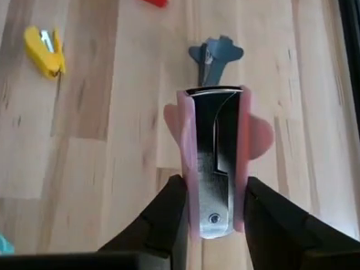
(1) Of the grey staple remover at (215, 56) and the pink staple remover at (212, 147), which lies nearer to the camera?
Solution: pink staple remover
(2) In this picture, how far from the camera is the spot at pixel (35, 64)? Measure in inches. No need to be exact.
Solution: 9
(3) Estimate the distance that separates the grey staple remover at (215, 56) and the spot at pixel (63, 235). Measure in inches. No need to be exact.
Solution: 8
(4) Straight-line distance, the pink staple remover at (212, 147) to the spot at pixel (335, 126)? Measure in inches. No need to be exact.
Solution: 13
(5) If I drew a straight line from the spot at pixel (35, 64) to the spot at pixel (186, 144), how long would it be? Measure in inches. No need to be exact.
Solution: 8
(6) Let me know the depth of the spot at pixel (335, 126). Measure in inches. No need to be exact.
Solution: 14
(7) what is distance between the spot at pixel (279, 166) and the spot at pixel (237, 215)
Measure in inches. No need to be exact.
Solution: 9
